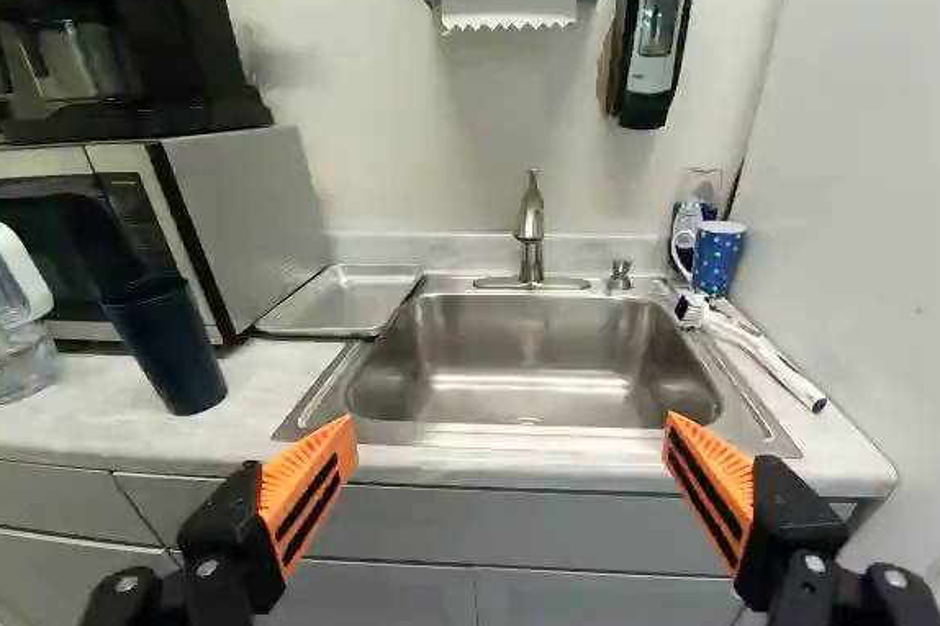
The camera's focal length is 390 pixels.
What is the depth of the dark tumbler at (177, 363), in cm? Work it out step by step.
Actual size ≈ 17.4 cm
Edges: (138, 284), (201, 410)
Apparent size = √((201 − 138)² + (410 − 284)²) = 141 px
Distance from the camera = focal length × actual size / apparent size = 390 × 17.4 / 141 = 48.1 cm
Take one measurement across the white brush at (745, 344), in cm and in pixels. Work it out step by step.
Actual size ≈ 26.6 cm
Edges: (678, 300), (826, 397)
Apparent size = √((826 − 678)² + (397 − 300)²) = 177 px
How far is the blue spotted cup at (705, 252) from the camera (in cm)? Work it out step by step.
Actual size ≈ 13.7 cm
Edges: (671, 241), (736, 263)
Apparent size = √((736 − 671)² + (263 − 241)²) = 69 px
Distance from the camera = focal length × actual size / apparent size = 390 × 13.7 / 69 = 77.4 cm
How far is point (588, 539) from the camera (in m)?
0.490
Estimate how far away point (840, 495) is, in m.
0.426
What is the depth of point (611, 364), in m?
0.872
